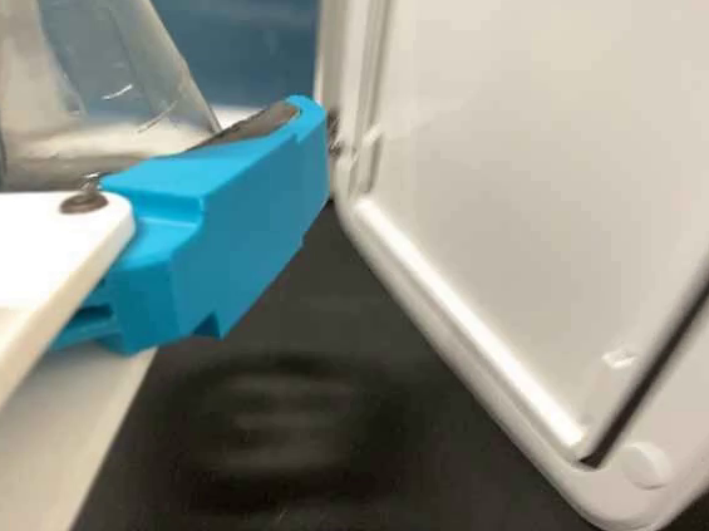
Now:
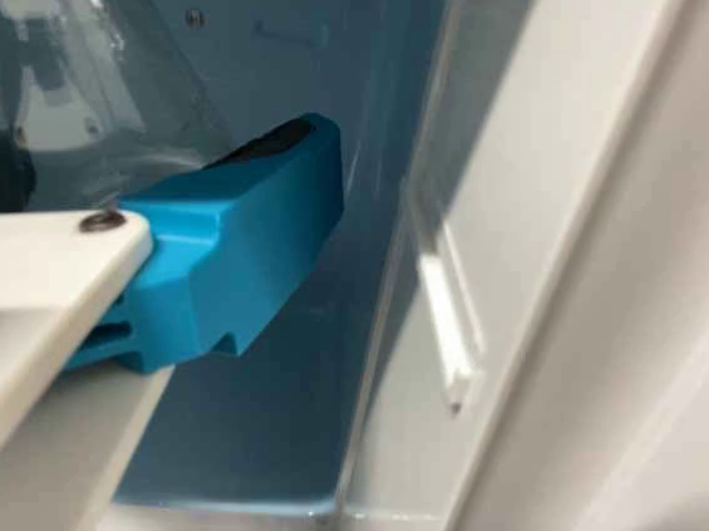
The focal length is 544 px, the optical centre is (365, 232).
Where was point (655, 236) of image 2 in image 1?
out of view
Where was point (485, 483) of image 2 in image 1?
out of view
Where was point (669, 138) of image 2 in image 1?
out of view
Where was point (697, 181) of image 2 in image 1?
out of view
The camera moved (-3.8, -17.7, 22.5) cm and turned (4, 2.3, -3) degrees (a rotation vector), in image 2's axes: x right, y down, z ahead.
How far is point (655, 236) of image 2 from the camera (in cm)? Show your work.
In image 1: out of view, so can't triangulate
Depth ≈ 6.4 cm
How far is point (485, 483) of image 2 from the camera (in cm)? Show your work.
In image 1: out of view, so can't triangulate
Depth ≈ 9.1 cm
